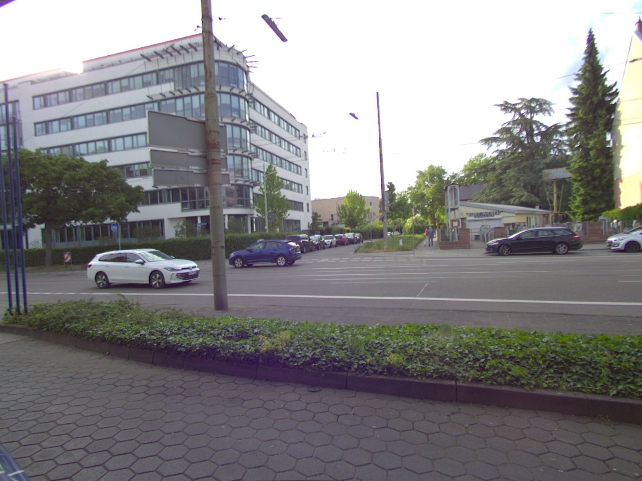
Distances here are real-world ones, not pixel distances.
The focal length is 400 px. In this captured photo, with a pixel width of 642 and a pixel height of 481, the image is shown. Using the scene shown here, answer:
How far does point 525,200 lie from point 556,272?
187 ft

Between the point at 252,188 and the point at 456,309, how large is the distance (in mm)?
37397

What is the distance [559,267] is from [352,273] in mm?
7608

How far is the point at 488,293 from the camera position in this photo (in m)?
10.6

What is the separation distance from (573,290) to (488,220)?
34.3 metres

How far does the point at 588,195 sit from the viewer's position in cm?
4031

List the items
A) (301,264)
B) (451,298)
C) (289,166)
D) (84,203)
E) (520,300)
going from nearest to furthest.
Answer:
(520,300) < (451,298) < (301,264) < (84,203) < (289,166)

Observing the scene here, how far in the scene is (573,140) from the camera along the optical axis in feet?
135

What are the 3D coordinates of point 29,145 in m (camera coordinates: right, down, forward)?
(-35.20, -11.12, 46.54)

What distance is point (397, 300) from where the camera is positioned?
1019cm

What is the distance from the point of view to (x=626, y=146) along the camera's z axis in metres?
35.9

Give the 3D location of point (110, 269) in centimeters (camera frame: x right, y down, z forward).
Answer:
(-835, 112, 1545)

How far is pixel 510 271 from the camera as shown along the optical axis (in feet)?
48.6

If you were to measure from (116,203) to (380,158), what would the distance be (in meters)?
20.3

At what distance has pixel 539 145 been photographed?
243 feet

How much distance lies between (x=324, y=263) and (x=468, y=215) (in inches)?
1008

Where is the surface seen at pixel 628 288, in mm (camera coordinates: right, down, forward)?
(7498, 1134, 10186)

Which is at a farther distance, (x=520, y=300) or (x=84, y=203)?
(x=84, y=203)

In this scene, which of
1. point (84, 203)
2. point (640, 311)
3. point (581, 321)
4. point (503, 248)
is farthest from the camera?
point (84, 203)

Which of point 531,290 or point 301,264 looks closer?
point 531,290

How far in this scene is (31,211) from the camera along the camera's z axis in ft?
94.9

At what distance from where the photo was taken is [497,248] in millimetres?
23934

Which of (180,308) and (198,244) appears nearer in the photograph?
(180,308)
